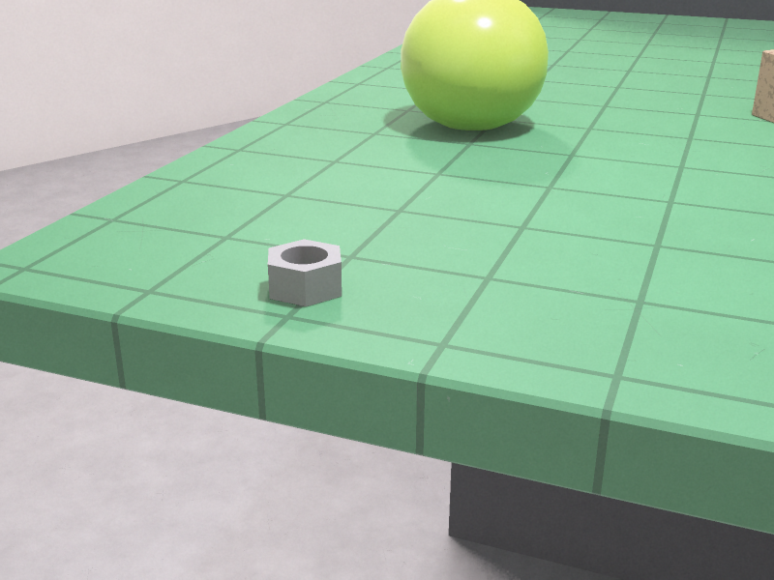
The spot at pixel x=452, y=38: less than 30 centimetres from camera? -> no
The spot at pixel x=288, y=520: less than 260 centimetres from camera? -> yes
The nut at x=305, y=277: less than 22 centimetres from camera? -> no
